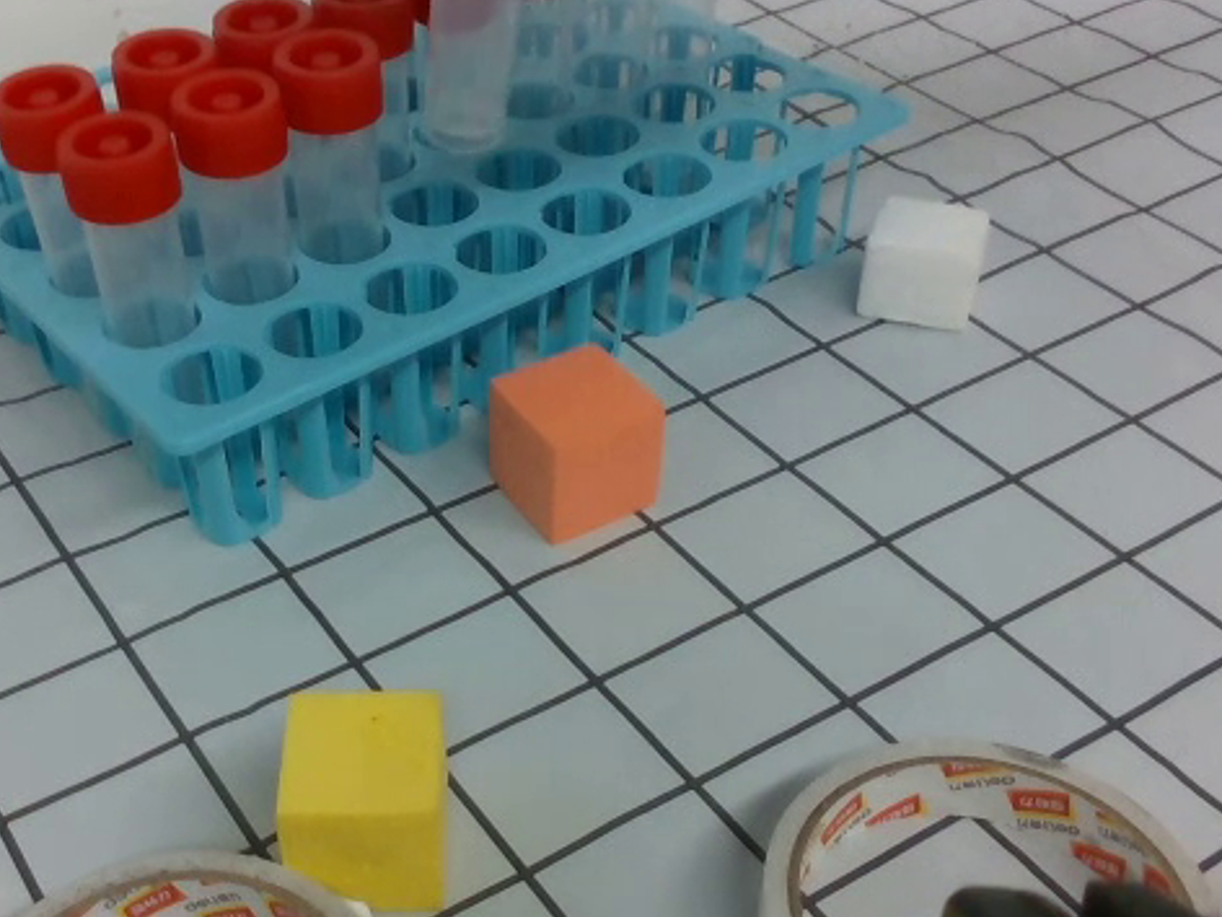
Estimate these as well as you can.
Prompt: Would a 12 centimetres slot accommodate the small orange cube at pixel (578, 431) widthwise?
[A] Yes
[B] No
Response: [A]

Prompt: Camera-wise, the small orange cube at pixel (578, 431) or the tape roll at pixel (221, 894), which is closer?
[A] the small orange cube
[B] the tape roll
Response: [B]

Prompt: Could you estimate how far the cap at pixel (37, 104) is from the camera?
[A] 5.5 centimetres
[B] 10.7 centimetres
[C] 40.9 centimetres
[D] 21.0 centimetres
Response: [C]

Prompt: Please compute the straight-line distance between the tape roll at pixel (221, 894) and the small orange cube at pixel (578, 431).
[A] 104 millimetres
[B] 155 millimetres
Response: [B]

